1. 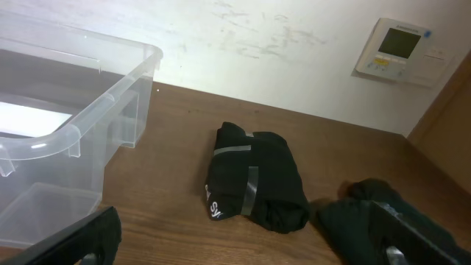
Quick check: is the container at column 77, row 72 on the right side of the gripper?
no

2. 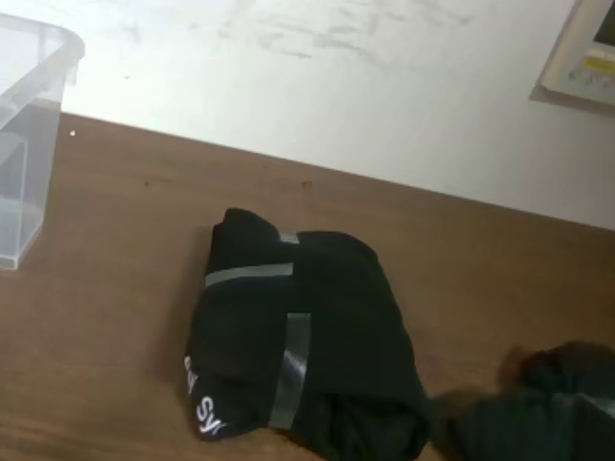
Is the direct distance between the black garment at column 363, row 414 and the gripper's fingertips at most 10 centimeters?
no

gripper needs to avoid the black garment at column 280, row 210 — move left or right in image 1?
left

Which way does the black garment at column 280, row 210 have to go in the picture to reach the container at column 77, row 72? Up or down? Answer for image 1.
up

